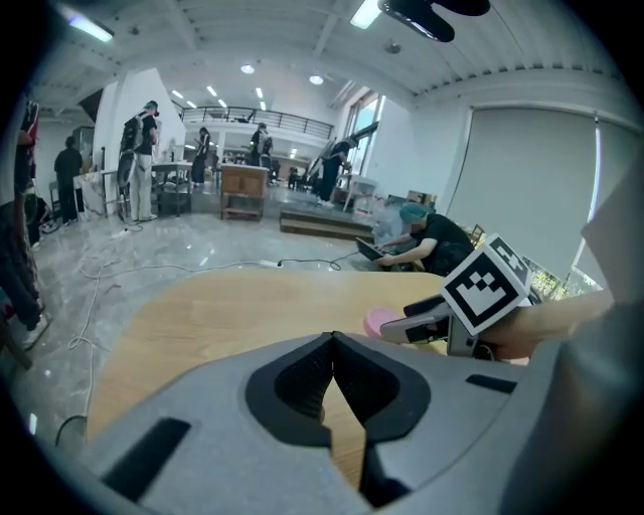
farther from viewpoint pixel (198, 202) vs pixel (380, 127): pixel (380, 127)
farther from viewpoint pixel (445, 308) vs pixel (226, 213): pixel (226, 213)
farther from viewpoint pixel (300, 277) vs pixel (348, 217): pixel (348, 217)
